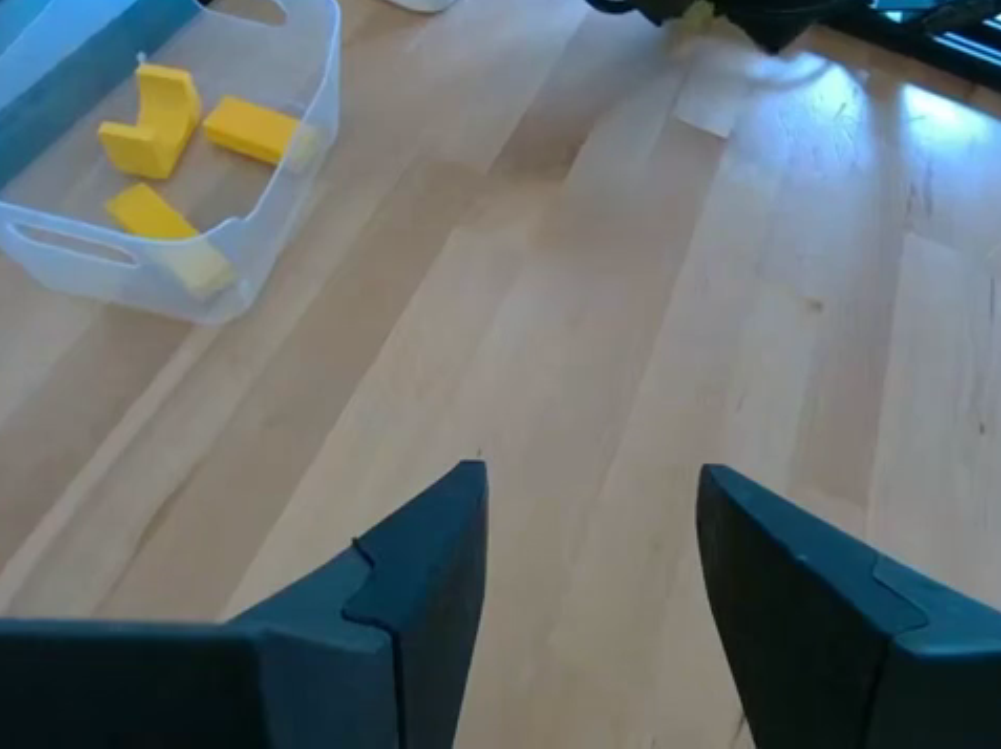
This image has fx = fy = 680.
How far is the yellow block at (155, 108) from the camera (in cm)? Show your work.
Real span ≈ 6.6 cm
Edges: (125, 170), (175, 70)
Span in pixels = √((175 - 125)² + (170 - 70)²) = 112 px
Distance = focal length × real span / span in pixels = 680 × 6.6 / 112 = 40.1 cm
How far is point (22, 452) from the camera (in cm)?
31.8
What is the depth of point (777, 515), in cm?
8.4
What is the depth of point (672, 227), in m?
0.450
